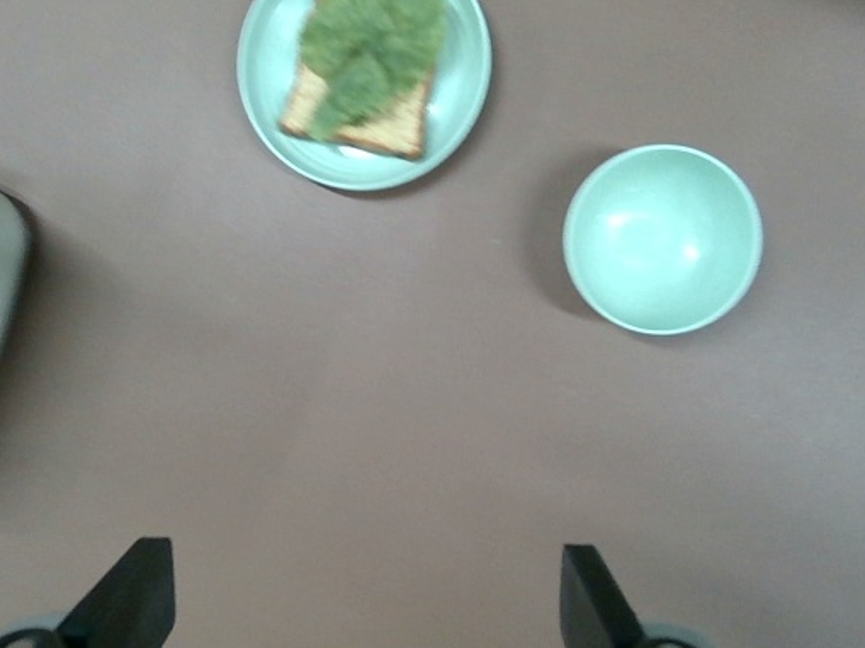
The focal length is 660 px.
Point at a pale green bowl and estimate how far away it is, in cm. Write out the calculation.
Position in the image: (663, 230)
Endpoints: (565, 239), (762, 239)
Size in pixels = 762 - 565 = 197 px
Real size ≈ 13.9 cm
Depth = focal length · real size / size in pixels = 660 · 13.9 / 197 = 46.6 cm
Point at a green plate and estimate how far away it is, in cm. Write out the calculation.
Position in the image: (281, 7)
Endpoints: (238, 61), (490, 61)
Size in pixels = 490 - 238 = 252 px
Real size ≈ 20.1 cm
Depth = focal length · real size / size in pixels = 660 · 20.1 / 252 = 52.6 cm
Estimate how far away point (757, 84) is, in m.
0.509
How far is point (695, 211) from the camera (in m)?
0.499
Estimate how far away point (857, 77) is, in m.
0.501
